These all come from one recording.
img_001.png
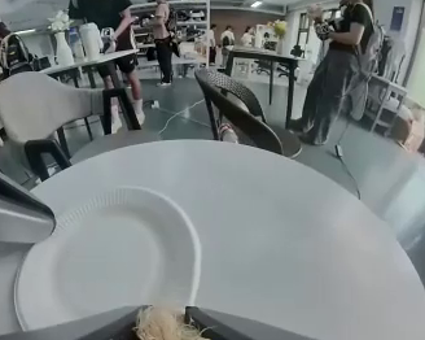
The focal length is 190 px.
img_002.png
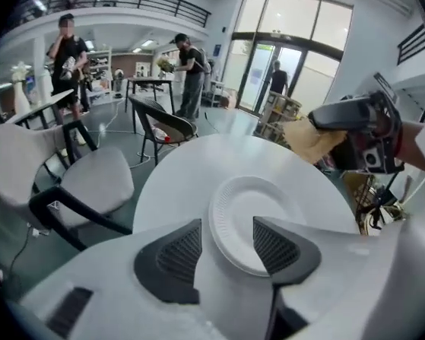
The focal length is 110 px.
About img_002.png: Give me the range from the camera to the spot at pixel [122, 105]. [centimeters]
218.7
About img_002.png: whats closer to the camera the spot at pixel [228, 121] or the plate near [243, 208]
plate near [243, 208]
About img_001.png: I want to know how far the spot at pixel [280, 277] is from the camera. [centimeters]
14.5
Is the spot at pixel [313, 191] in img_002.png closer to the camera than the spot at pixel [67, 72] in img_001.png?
Yes.
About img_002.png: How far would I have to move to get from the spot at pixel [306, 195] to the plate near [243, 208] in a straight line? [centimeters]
16.8
